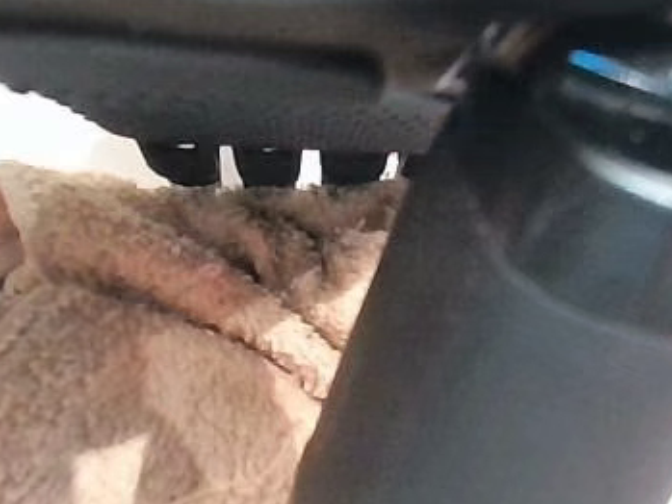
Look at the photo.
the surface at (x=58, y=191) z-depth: 0.10 m
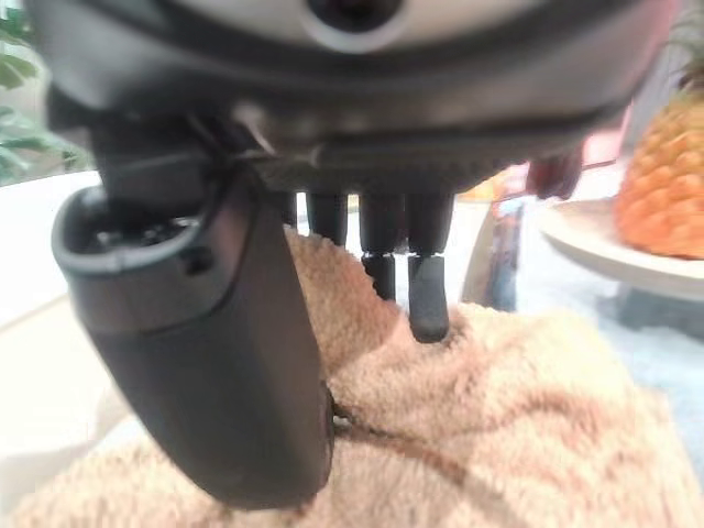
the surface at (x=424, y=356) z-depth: 0.10 m
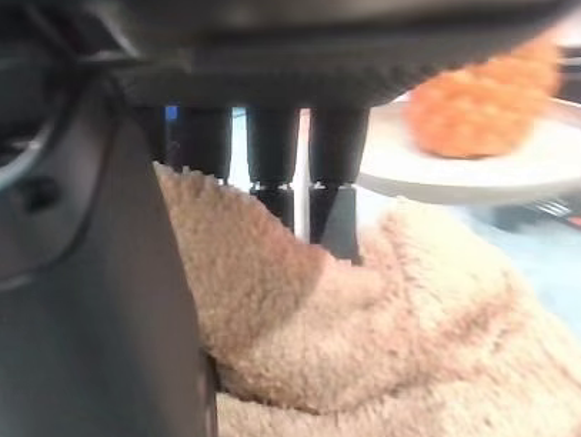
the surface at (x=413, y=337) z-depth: 0.09 m
